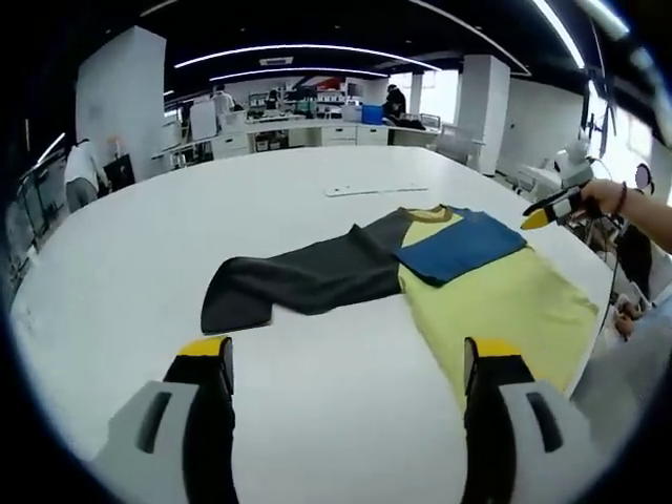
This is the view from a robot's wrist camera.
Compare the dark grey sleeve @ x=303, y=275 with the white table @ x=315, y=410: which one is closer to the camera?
The white table is nearer the lens.
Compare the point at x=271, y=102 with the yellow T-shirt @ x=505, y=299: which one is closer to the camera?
The yellow T-shirt @ x=505, y=299 is nearer the lens.
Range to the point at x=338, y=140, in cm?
Roughly 224 cm.
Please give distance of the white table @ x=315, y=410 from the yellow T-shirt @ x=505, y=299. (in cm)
It comes to 28 cm.
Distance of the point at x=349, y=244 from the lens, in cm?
Looks like 34 cm.
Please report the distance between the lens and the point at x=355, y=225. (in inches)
I'd estimate 14 in.
